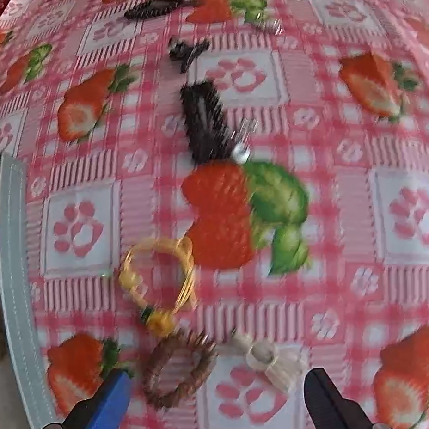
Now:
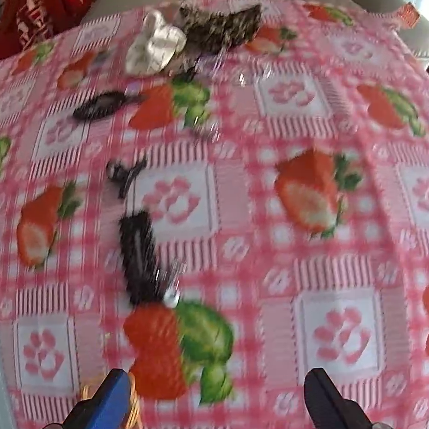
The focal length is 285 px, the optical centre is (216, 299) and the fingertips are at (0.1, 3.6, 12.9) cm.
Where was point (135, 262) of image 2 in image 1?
[200, 122]
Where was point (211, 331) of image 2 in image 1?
[285, 191]
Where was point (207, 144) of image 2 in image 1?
[270, 36]
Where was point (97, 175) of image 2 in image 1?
[154, 57]
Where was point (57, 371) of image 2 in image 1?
[93, 245]
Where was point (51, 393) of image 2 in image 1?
[82, 273]
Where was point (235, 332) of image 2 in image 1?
[310, 194]
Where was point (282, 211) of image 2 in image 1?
[348, 94]
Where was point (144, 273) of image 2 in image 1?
[210, 131]
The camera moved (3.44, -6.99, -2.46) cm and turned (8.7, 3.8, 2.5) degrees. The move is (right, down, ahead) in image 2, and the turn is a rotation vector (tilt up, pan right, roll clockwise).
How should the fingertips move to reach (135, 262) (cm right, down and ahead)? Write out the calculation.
Same point in image 1: (200, 122)
Lens distortion: too large to triangulate
Estimated depth ~ 21.5 cm
Right of the camera ~ -6.3 cm
Down from the camera ~ -2.9 cm
From the fingertips = (right, down, depth) - fingertips = (-6.3, -2.9, 21.5) - (0.1, 3.6, 12.9) = (-6.4, -6.5, 8.6) cm
Would closing now pinch that exact spot? no
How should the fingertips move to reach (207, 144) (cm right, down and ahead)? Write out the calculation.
Same point in image 1: (270, 36)
Lens distortion: too large to triangulate
Estimated depth ~ 23.2 cm
Right of the camera ~ -0.8 cm
Down from the camera ~ -14.2 cm
From the fingertips = (right, down, depth) - fingertips = (-0.8, -14.2, 23.2) - (0.1, 3.6, 12.9) = (-0.9, -17.8, 10.3) cm
Would closing now pinch that exact spot? no
